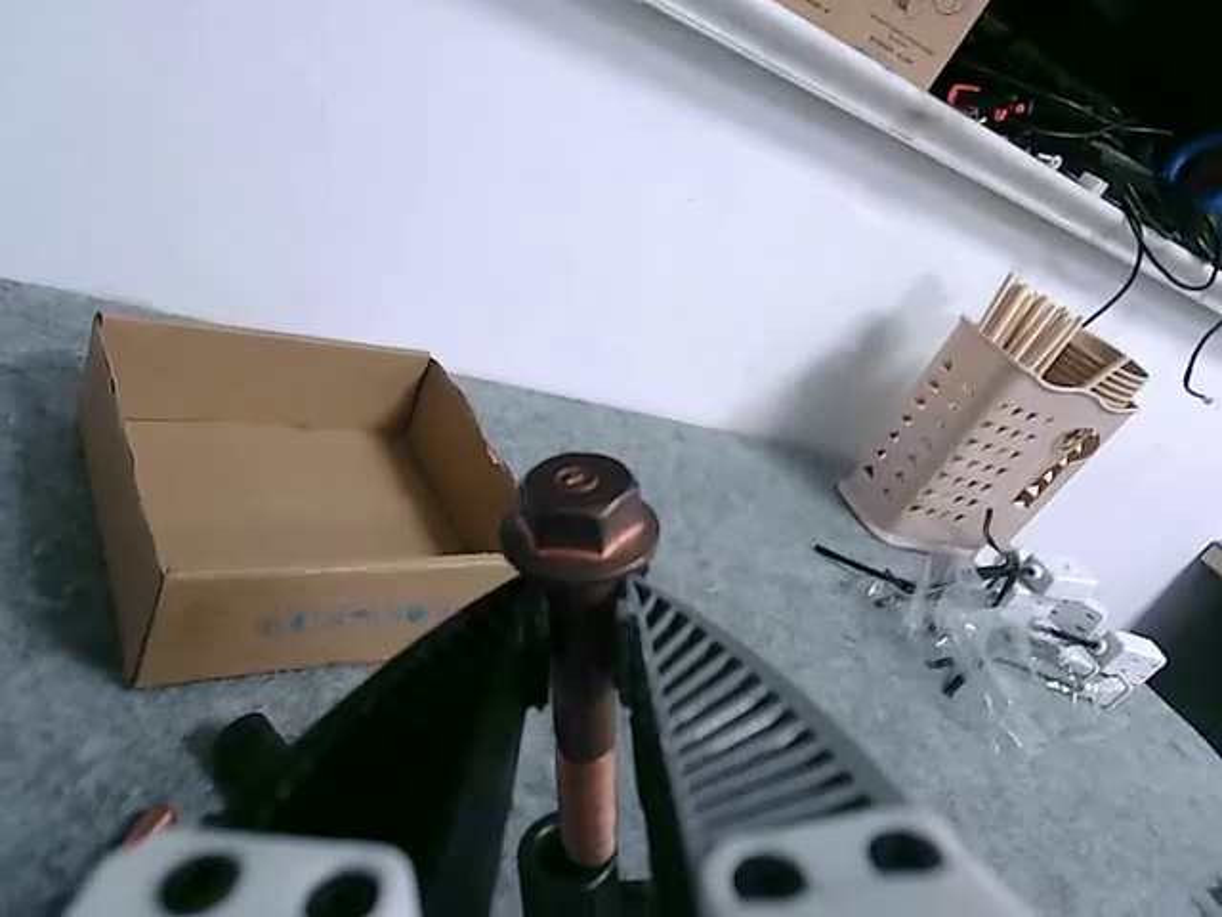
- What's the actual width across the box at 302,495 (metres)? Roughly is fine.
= 0.16
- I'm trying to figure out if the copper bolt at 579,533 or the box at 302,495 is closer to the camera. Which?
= copper bolt
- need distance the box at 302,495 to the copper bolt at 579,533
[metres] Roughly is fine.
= 0.31
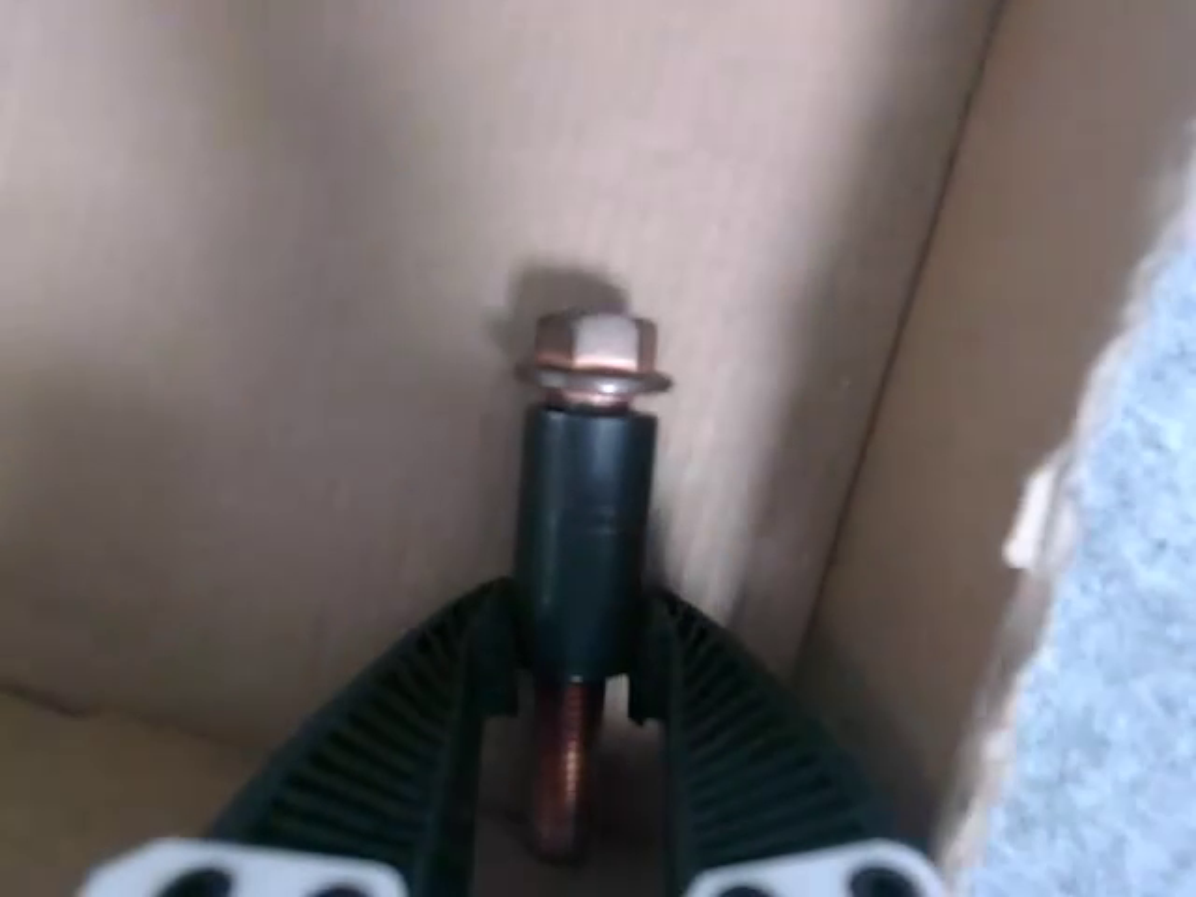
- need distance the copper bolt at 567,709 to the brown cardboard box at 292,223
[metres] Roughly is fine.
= 0.08
